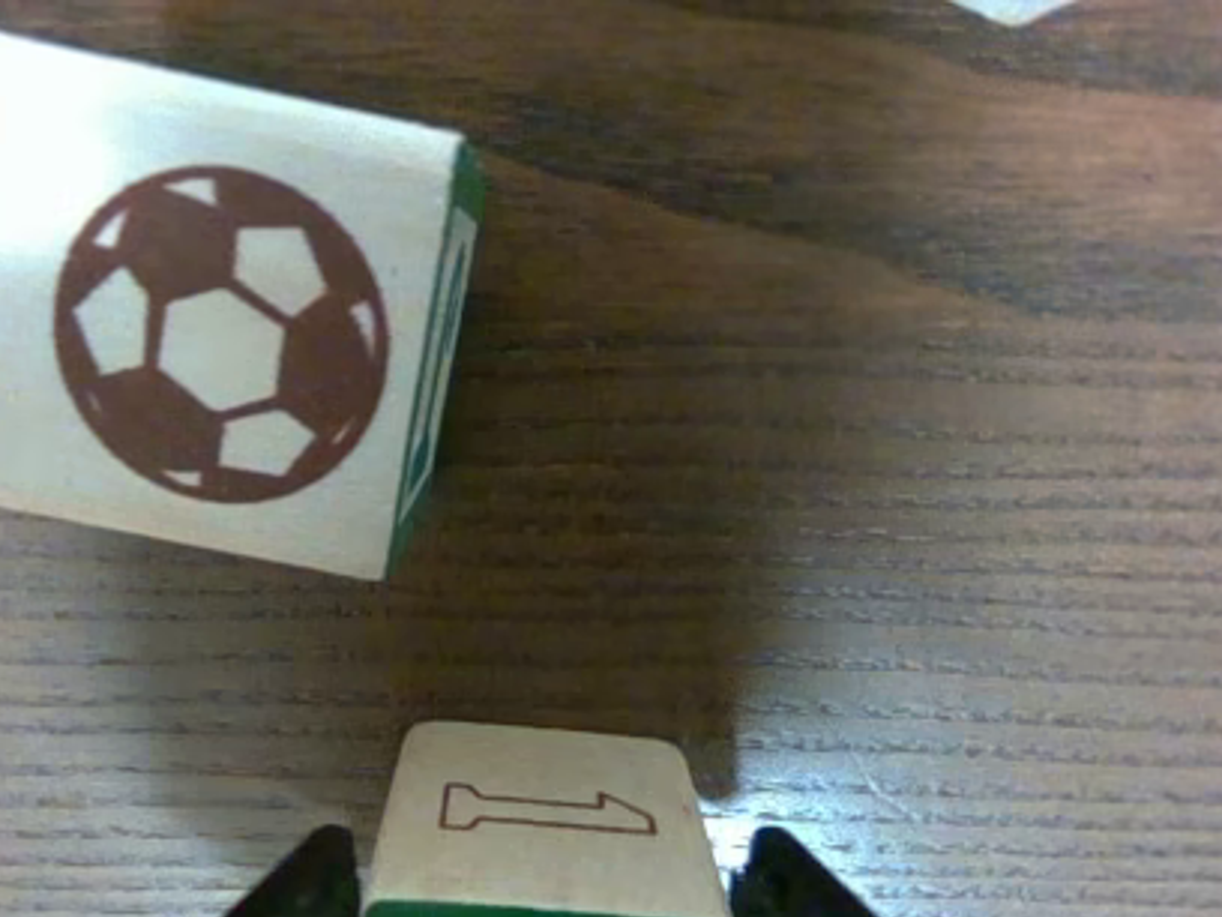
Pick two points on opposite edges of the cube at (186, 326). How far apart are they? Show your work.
Real size ≈ 2.9 cm
Opposite edges: (146, 535), (234, 85)
Size in the image = √((234 − 146)² + (535 − 85)²) = 459 px
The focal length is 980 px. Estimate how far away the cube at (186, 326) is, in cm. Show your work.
Distance = focal length × real size / size in the image = 980 × 2.9 / 459 = 6.2 cm
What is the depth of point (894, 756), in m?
0.105
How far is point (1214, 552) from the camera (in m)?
0.099
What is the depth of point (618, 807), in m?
0.089
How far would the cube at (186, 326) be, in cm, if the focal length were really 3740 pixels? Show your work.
Distance = focal length × real size / size in the image = 3740 × 2.9 / 459 = 23.6 cm
